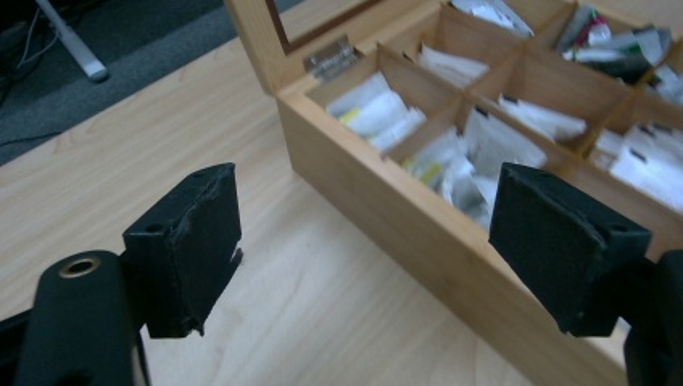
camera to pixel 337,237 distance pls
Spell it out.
nine inches
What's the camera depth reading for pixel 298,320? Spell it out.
eight inches
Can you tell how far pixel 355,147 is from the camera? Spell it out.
seven inches
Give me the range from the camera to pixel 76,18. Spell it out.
sixty-four inches
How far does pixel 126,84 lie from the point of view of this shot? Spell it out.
fifty-four inches
